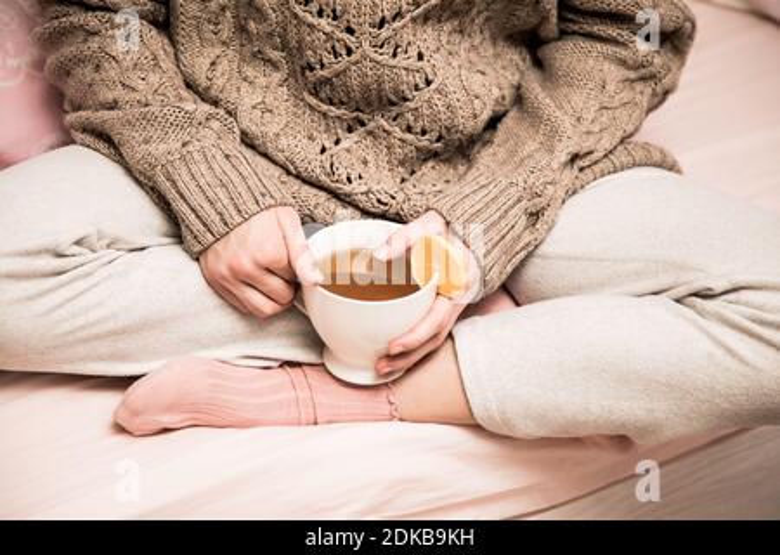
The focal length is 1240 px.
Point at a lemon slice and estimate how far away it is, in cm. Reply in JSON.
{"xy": [439, 266], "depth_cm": 96.4}
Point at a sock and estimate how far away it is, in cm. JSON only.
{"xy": [247, 399], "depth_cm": 100.9}
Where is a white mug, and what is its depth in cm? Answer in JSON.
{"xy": [356, 316], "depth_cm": 93.4}
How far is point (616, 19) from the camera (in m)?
1.120
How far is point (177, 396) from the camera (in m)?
0.984
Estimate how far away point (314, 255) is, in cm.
96.7
